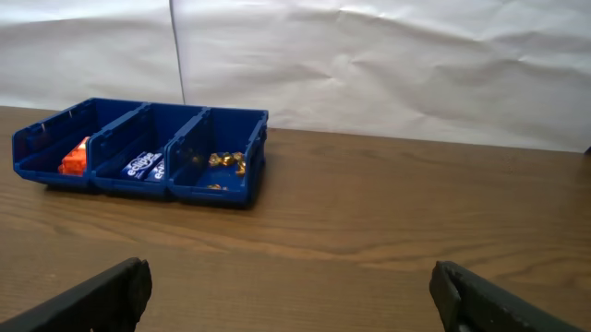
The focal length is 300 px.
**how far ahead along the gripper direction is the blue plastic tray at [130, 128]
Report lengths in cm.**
Approximately 33.1 cm.

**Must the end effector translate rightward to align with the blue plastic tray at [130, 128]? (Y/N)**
N

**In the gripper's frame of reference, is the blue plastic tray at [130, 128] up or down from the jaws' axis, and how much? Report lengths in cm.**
8.1 cm down.

